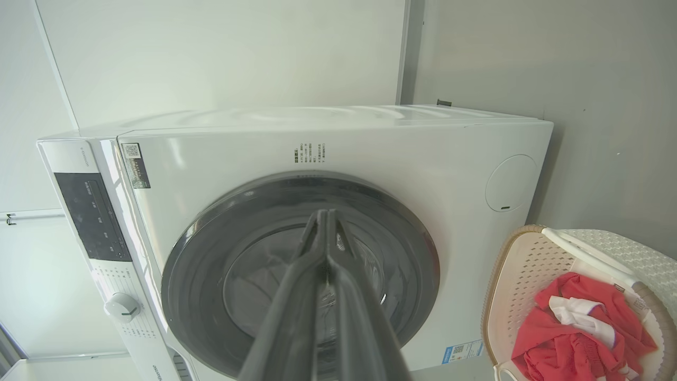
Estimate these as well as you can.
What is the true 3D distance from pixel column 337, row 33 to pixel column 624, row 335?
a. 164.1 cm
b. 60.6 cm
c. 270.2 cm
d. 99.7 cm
d
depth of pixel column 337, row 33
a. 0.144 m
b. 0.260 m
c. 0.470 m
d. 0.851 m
d
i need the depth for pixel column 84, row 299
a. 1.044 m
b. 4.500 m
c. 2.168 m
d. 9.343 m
a
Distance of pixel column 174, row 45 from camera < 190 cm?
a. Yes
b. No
a
